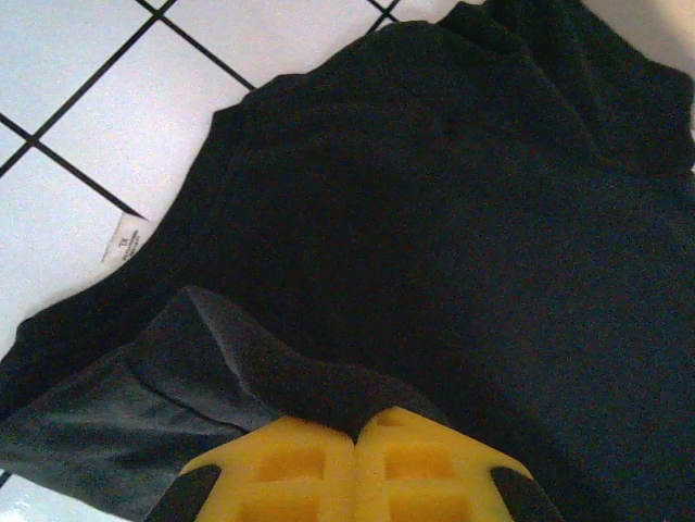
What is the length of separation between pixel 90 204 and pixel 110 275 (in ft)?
0.132

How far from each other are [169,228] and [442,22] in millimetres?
219

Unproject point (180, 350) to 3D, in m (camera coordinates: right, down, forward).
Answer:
(-0.078, 0.041, 0.202)

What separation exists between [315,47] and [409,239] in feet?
0.438

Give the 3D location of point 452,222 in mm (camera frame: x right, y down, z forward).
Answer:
(67, -26, 271)

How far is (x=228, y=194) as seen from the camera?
0.791 ft

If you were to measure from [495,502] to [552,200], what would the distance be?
10.58 inches

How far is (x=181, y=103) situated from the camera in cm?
24.5

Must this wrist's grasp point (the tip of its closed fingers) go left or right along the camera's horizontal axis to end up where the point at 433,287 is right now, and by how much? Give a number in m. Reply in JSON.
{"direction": "right", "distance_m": 0.052}

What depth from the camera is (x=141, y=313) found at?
223 millimetres

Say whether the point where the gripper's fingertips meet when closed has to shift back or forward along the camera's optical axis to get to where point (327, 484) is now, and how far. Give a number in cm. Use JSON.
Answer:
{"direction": "back", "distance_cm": 3.4}

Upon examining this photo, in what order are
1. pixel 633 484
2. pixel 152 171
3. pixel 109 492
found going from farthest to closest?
pixel 633 484
pixel 152 171
pixel 109 492

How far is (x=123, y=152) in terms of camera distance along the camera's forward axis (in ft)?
0.770

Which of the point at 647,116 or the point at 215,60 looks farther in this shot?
the point at 647,116

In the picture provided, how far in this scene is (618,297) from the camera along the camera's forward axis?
293 mm

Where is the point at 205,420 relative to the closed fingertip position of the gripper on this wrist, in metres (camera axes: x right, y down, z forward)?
(-0.070, 0.042, 0.116)

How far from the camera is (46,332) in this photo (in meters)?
0.214

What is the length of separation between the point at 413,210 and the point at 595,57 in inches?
7.34

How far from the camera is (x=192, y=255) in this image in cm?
23.2

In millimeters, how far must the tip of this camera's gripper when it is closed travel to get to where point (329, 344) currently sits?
152

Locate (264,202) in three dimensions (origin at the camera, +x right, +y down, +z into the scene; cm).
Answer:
(-4.6, -3.5, 24.5)

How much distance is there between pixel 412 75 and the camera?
0.273 m

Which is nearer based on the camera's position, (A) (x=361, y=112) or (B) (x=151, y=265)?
(B) (x=151, y=265)

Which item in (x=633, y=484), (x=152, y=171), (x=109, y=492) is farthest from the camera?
(x=633, y=484)

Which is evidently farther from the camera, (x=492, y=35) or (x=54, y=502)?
(x=492, y=35)

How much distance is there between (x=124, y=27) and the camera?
242 millimetres

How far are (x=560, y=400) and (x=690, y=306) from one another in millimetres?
124
